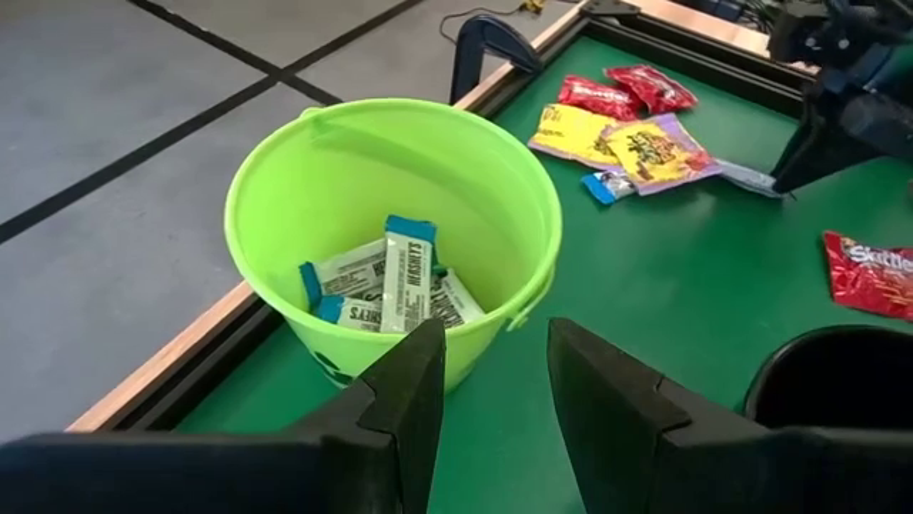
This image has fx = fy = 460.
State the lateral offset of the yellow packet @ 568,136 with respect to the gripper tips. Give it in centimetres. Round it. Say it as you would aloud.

right: nine centimetres

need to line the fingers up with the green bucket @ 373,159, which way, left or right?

left

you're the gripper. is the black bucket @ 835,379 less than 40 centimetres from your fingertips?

yes

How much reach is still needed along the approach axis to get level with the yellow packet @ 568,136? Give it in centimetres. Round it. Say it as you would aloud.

thirty-three centimetres

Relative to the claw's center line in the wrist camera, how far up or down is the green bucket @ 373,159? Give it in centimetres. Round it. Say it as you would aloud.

up: two centimetres

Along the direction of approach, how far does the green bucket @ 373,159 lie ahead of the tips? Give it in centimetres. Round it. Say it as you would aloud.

seventeen centimetres

